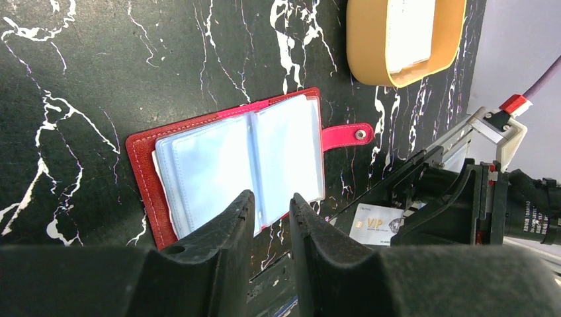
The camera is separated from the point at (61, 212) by 138 millimeters.
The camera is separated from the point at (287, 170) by 230 millimeters.
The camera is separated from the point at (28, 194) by 128 millimeters.
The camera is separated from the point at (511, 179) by 284 millimeters.
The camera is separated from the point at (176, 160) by 164 millimeters.
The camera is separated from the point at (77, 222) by 145 millimeters.
